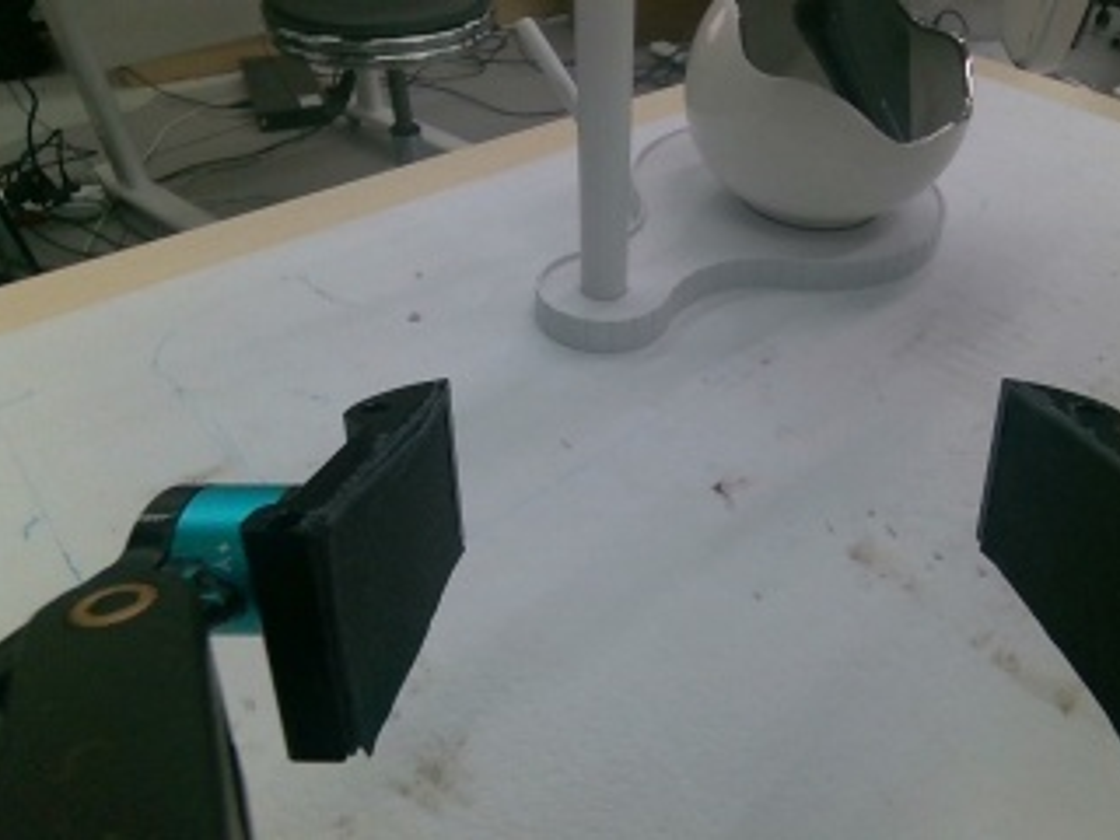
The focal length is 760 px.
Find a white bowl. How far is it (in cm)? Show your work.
Position in the image: (796, 148)
Opposite edges: (686, 97), (960, 138)
Apparent span = √((960 − 686)² + (138 − 97)²) = 277 px
Physical span ≈ 12.5 cm
Depth = focal length × physical span ÷ apparent span = 760 × 12.5 ÷ 277 = 34.3 cm
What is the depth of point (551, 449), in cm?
27.4
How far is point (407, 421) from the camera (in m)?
0.090
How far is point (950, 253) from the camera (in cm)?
39.3
